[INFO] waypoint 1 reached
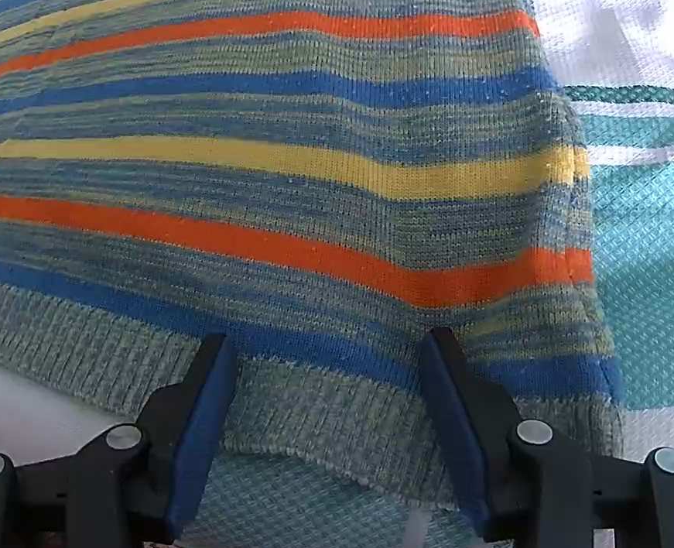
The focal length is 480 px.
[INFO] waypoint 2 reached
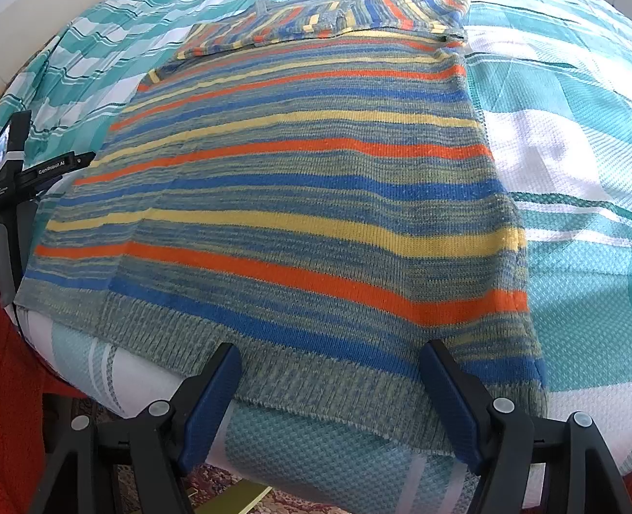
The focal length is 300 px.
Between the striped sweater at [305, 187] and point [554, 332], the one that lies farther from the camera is the striped sweater at [305, 187].
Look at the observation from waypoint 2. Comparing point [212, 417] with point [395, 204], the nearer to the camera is point [212, 417].
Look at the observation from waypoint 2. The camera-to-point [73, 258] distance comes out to 7 inches.
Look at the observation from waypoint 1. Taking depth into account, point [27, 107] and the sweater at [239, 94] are 4 inches apart.
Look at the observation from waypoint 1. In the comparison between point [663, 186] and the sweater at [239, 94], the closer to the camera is point [663, 186].
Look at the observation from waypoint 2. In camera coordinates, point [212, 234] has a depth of 6 inches.
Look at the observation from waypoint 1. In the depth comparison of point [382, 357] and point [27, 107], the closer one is point [382, 357].
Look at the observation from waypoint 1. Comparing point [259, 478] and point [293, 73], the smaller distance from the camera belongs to point [259, 478].
